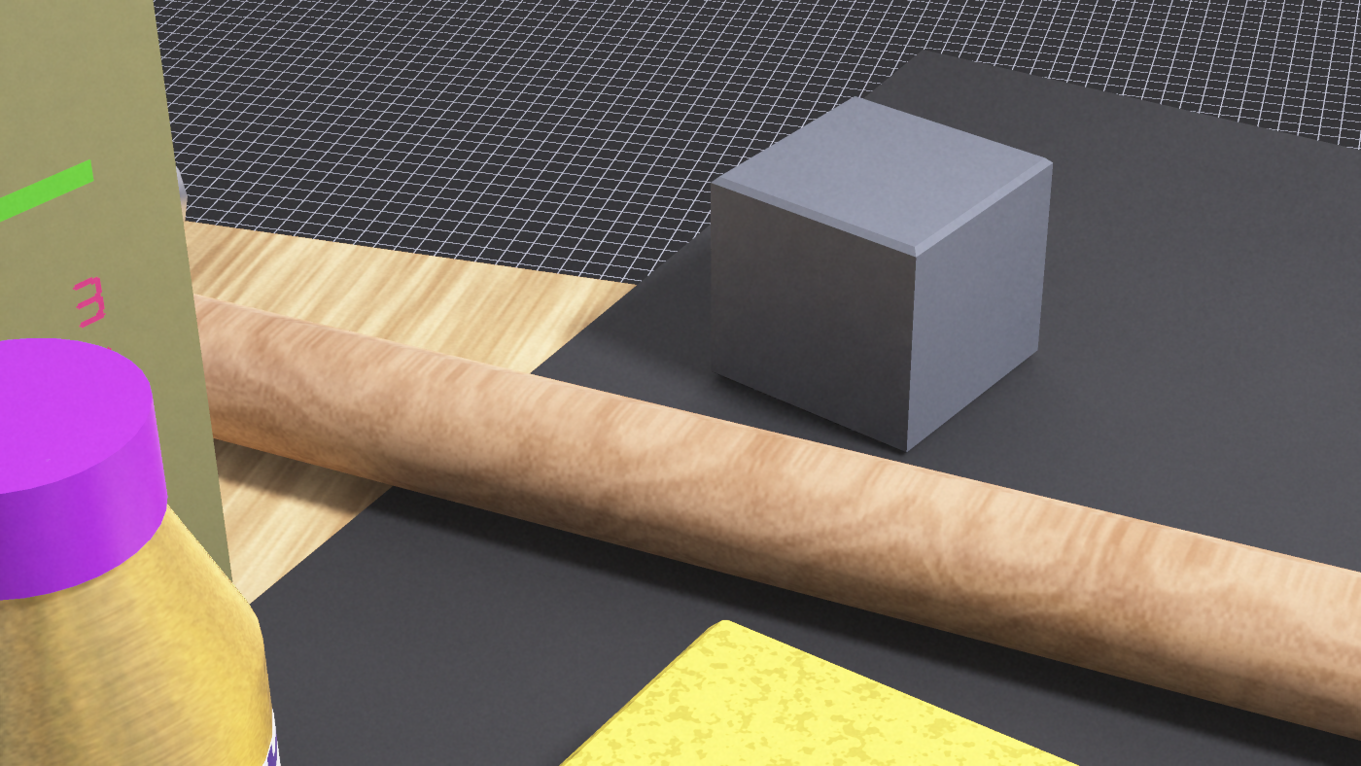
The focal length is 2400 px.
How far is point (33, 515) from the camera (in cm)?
24.0
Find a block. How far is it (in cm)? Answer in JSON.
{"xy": [878, 269], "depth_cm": 42.3}
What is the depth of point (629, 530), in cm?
40.3
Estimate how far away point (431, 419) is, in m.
0.413
